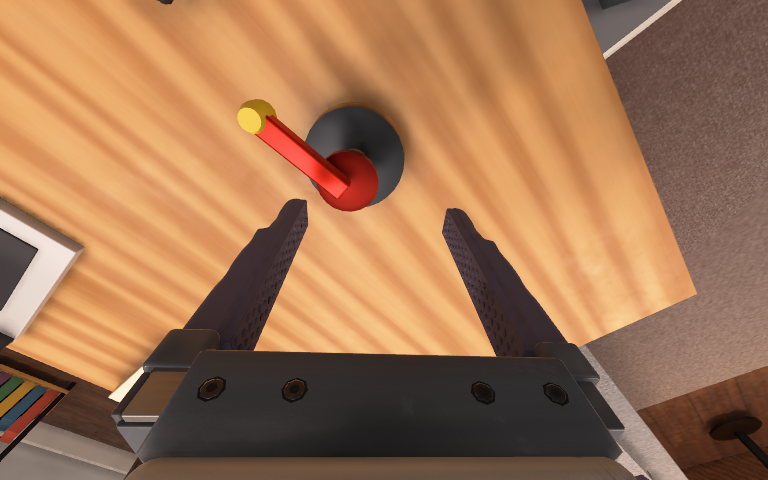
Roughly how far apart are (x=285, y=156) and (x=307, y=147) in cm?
1.5

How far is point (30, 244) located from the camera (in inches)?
12.95

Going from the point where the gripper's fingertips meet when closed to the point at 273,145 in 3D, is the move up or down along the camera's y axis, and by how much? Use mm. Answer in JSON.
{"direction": "up", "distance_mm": 47}

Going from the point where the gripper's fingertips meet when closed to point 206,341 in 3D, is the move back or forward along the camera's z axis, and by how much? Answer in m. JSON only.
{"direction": "back", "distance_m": 0.098}

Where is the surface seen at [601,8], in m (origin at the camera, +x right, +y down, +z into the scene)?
(0.489, -0.520, 0.631)

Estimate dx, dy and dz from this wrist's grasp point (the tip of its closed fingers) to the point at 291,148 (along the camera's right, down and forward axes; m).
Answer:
(-0.055, -0.045, 0.014)

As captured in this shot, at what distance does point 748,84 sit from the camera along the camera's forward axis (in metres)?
0.905

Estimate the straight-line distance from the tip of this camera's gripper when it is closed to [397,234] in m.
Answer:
0.175

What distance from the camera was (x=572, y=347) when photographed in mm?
79

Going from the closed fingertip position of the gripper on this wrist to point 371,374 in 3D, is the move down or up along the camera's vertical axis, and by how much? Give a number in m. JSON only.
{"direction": "down", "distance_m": 0.042}

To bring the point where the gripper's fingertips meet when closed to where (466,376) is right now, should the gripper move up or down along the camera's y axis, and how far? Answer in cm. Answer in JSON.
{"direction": "down", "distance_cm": 4.3}

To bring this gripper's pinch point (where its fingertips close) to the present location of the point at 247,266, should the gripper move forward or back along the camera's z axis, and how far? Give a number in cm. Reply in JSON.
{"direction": "back", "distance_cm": 6.6}

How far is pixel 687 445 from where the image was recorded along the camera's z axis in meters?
2.182

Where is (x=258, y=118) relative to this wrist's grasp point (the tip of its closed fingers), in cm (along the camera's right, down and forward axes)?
(-7.1, -5.9, 0.1)

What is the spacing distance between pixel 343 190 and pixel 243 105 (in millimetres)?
78

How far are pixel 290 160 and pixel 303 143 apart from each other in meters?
0.014

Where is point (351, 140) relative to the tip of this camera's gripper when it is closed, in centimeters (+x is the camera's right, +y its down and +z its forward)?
(-2.5, -7.7, 8.8)

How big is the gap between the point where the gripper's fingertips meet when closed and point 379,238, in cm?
17.7

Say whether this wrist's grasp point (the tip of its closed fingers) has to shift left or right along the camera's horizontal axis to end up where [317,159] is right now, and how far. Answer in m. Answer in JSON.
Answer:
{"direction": "left", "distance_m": 0.040}

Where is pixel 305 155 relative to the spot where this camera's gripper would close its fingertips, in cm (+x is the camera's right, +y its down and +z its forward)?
(-4.7, -4.1, 1.6)
